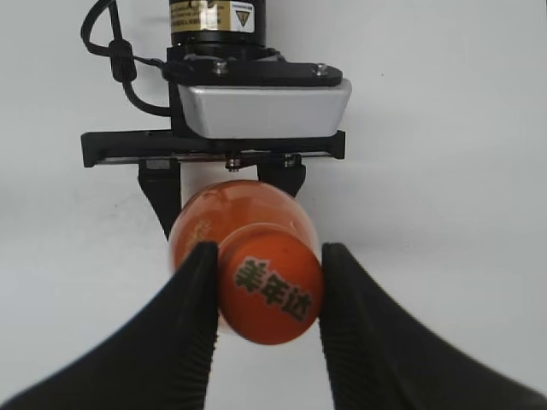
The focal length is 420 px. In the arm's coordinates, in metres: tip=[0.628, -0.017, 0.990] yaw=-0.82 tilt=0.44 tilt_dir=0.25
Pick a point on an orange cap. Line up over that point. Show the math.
Orange cap: at (271, 295)
Going straight down, the gripper lands at: (271, 278)
Offset right in the picture ~ -0.003 m
Offset up in the picture ~ -0.002 m
Picture right, in the arm's axes = (cos(yaw), sin(yaw)) = (cos(-0.82), sin(-0.82)) = (0.682, -0.731)
Picture up, in the arm's axes = (-sin(yaw), cos(yaw)) = (0.731, 0.682)
Move = offset right * picture right + offset up * picture up = -0.003 * (0.682, -0.731) + (-0.002) * (0.731, 0.682) = (-0.004, 0.001) m
Goal = tip + move = (0.628, -0.017) + (-0.004, 0.001) = (0.624, -0.016) m
Length of the move = sqrt((-0.004)**2 + 0.001**2) = 0.004 m
Lined up before moving (within 0.02 m)? 0.004 < 0.02, so yes
